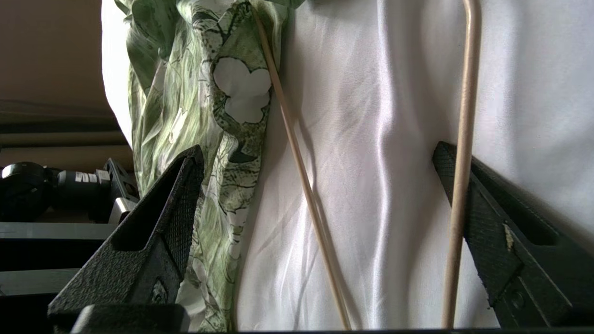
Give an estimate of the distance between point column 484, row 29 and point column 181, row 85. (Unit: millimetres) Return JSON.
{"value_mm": 280}

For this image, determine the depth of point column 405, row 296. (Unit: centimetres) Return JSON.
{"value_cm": 11.4}

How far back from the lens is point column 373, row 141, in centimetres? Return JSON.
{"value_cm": 12.3}

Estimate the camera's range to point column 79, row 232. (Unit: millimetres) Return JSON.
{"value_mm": 418}

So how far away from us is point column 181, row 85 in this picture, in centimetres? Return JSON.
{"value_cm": 30.6}

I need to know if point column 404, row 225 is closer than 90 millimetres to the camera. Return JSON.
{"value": false}

